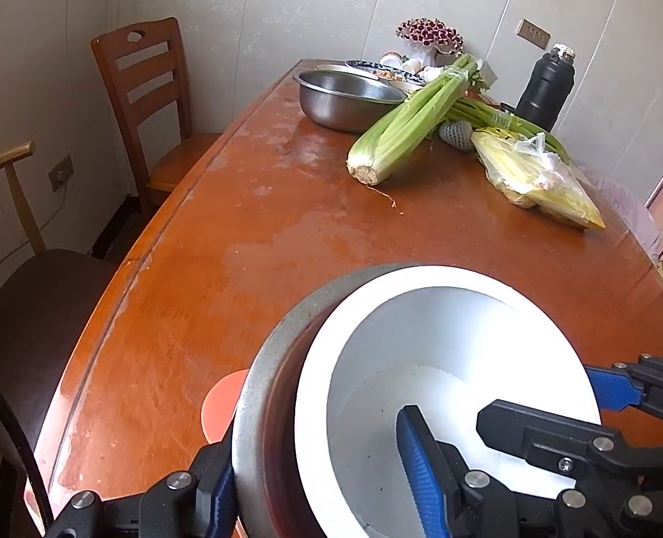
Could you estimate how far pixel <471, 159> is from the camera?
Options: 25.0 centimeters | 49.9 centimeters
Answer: 49.9 centimeters
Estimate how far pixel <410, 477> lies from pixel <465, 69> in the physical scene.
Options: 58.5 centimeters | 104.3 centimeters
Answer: 58.5 centimeters
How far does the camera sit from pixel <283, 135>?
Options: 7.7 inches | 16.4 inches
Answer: 16.4 inches
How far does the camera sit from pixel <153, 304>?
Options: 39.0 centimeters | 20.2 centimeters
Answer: 20.2 centimeters
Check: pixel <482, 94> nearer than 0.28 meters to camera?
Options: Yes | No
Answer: No
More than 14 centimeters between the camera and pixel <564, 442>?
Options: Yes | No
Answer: No
